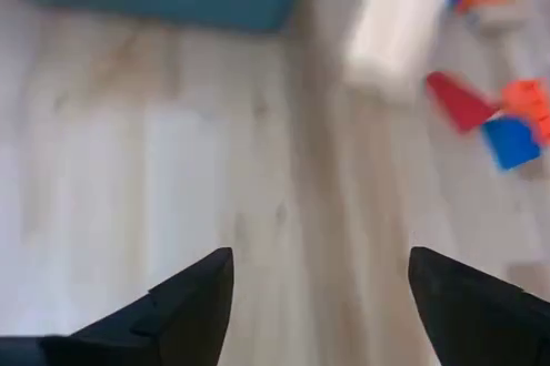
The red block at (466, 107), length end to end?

From one end to the other, the red block at (466, 107) is roughly 54 millimeters.

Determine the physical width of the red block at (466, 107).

A gripper closing on the red block at (466, 107) needs an opening of about 30 millimeters.

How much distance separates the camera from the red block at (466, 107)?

Along the camera's viewing axis, the red block at (466, 107) is 302 millimeters out.

